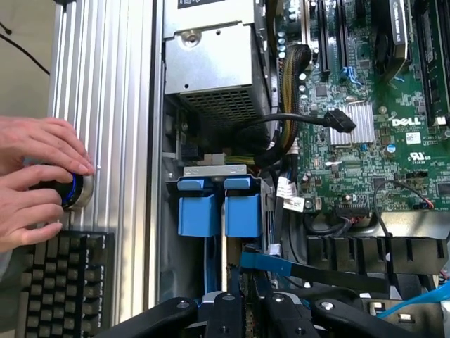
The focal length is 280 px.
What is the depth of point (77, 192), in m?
0.375
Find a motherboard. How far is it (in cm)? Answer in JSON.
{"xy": [399, 142], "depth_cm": 28.9}
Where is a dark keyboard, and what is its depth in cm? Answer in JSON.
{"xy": [66, 293], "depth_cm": 34.5}
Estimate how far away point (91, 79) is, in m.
0.428
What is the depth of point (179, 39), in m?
0.199
